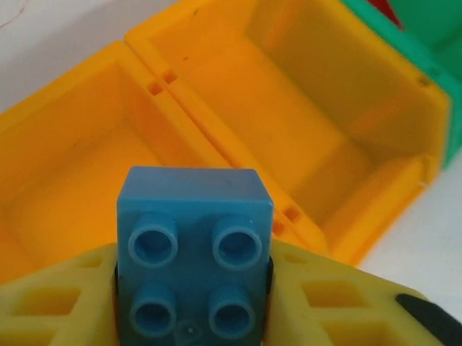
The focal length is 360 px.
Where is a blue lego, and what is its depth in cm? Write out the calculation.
Position in the image: (195, 227)
Edges: (118, 256), (268, 256)
Size in the image = 268 - 118 = 150 px
Physical size ≈ 3.1 cm
Depth = focal length × physical size / size in the image = 360 × 3.1 / 150 = 7.4 cm
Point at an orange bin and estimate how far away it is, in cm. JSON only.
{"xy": [291, 87], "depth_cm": 27.6}
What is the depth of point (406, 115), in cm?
21.2
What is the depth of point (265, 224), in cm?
7.3
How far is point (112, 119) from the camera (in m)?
0.23
